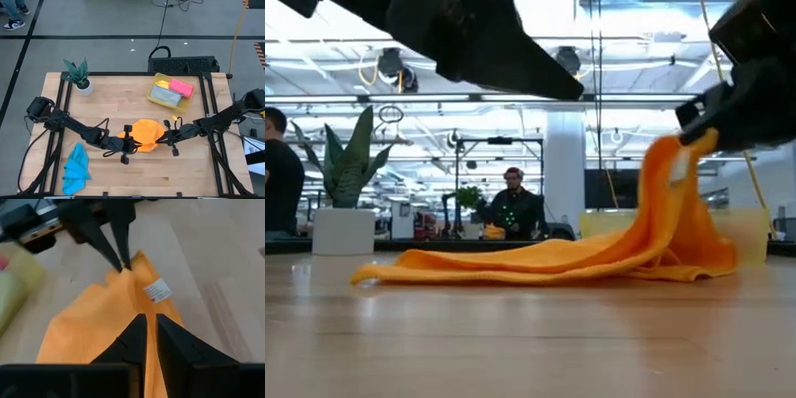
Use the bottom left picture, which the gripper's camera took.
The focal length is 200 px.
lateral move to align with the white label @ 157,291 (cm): 1 to the right
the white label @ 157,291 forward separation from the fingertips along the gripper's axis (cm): 6
